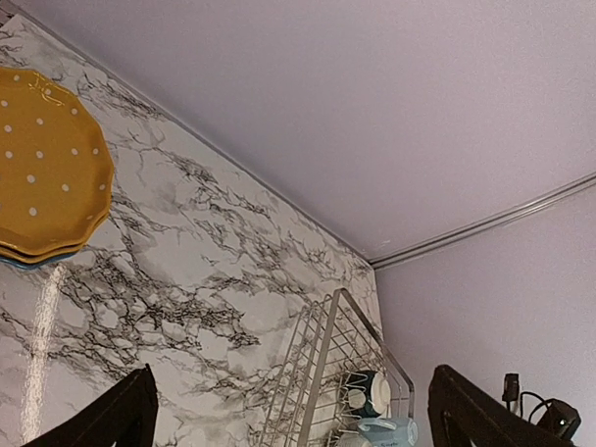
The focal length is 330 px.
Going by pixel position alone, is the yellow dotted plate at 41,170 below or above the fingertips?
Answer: Above.
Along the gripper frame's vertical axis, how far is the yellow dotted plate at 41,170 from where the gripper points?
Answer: 2.5 centimetres up.
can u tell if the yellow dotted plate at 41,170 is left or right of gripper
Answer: Left.
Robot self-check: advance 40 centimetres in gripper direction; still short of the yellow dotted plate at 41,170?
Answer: No.
